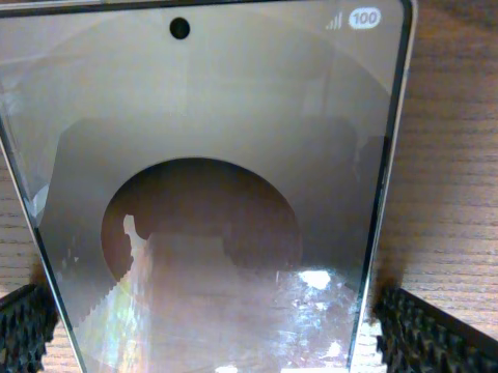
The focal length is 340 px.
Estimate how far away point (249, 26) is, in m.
0.064
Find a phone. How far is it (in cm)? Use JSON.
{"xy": [195, 115], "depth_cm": 7.1}
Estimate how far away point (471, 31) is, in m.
0.064
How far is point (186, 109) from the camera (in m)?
0.070
